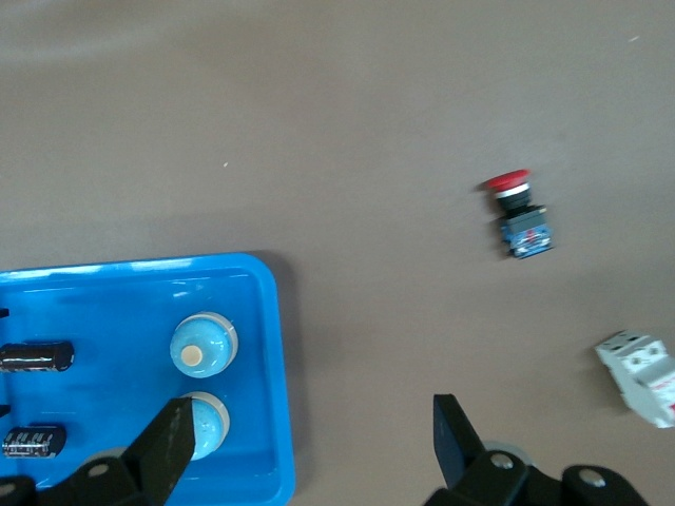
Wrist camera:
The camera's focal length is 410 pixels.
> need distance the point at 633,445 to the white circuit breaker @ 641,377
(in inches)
4.3
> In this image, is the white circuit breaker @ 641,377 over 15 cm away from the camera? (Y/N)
Y
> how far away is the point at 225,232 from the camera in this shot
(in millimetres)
412
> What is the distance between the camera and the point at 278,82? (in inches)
15.7
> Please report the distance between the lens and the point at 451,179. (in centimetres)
39.8
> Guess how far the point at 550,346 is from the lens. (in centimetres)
40.7
